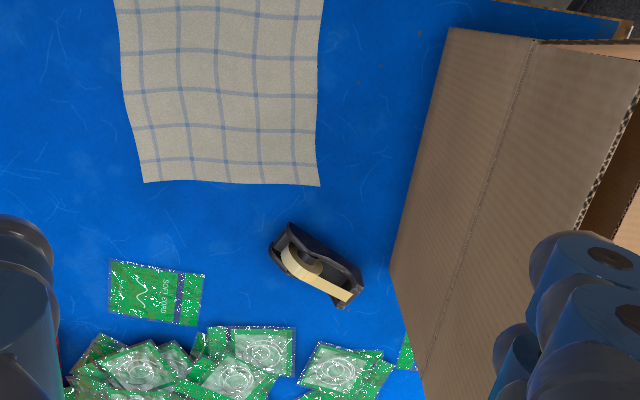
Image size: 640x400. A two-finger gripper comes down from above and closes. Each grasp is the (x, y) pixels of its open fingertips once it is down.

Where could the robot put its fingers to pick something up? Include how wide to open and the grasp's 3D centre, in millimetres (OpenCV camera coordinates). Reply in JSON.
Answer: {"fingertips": [[300, 283], [334, 247]], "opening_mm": 83, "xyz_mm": [-5, 101, 642]}

